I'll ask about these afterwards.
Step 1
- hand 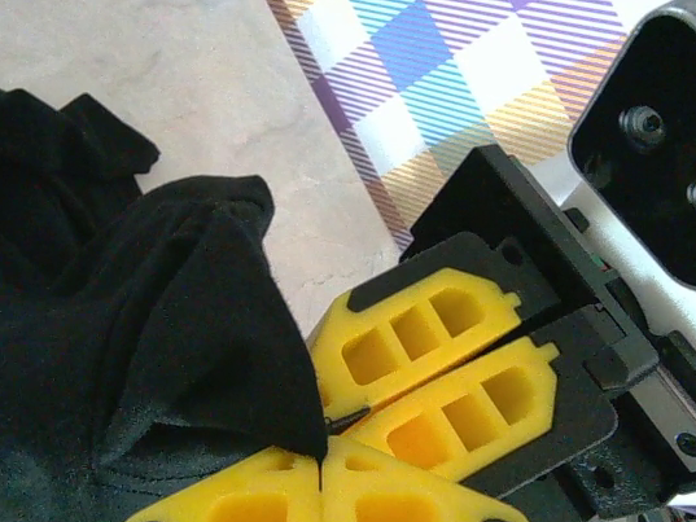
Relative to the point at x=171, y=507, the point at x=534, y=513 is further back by 8.2 centimeters.
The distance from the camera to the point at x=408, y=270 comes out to 12.0 centimeters.
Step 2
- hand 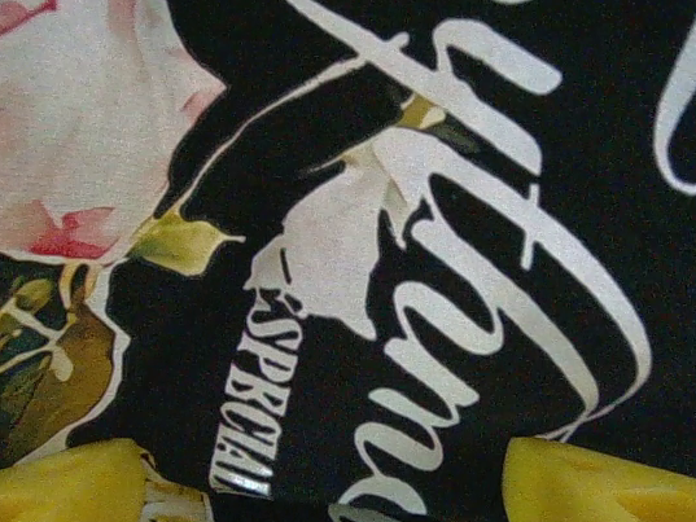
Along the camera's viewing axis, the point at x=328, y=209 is 8.1 centimeters out.
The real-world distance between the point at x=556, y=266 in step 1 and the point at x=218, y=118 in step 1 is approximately 47.2 centimeters.
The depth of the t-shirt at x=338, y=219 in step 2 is 8.2 centimeters.
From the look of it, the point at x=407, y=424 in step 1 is 10.6 centimeters from the camera.
